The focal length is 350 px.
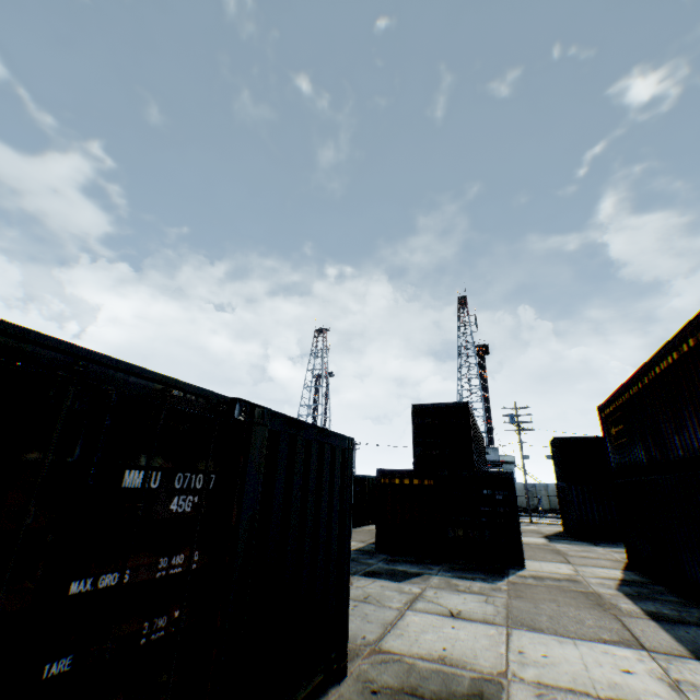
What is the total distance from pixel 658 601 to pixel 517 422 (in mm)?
23296

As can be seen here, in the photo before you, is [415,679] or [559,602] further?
[559,602]

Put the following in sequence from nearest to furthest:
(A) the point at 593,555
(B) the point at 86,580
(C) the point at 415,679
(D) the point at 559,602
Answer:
(B) the point at 86,580
(C) the point at 415,679
(D) the point at 559,602
(A) the point at 593,555

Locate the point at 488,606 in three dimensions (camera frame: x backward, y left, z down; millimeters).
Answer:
(-7492, -2962, 5490)

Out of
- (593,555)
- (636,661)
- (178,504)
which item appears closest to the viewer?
(178,504)

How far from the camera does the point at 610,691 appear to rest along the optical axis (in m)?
4.41

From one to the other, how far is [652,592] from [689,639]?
148 inches

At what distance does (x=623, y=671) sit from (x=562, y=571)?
24.1ft

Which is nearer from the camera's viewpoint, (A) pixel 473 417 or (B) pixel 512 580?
(B) pixel 512 580

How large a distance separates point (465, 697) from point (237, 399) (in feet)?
14.8

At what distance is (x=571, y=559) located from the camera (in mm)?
13336

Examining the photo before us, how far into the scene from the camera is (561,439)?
24031mm

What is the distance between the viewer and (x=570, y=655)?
536 centimetres

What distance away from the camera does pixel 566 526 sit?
2294 cm

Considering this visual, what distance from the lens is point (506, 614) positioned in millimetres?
7070

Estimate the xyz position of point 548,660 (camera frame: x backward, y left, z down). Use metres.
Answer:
(-5.18, -2.94, 4.59)

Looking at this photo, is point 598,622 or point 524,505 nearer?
point 598,622

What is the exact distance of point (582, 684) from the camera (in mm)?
4562

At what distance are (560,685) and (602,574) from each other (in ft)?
28.5

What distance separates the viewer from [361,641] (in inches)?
219

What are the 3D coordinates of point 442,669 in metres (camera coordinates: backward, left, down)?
(-4.78, -1.26, 4.37)

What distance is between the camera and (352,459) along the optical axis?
5.48 meters

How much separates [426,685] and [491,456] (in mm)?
49122
